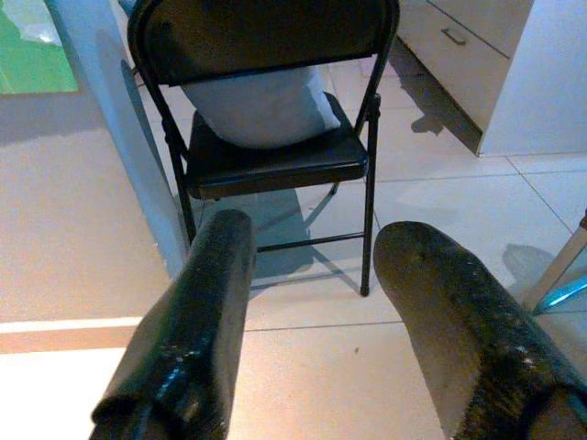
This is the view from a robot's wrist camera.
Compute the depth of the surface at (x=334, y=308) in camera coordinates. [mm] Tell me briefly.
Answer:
From where the picture was taken, the surface at (x=334, y=308) is about 906 millimeters away.
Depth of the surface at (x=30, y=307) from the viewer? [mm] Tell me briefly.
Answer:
The range from the camera to the surface at (x=30, y=307) is 777 millimeters.
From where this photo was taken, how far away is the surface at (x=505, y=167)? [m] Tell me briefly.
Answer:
Relative to the camera, the surface at (x=505, y=167) sits at a depth of 1.241 meters.
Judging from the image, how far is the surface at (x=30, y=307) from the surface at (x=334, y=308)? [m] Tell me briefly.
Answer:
The Euclidean distance from the surface at (x=30, y=307) to the surface at (x=334, y=308) measures 0.662 meters.
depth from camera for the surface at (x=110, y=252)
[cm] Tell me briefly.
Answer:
The depth of the surface at (x=110, y=252) is 67.7 centimeters.
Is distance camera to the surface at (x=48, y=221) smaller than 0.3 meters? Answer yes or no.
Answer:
No.
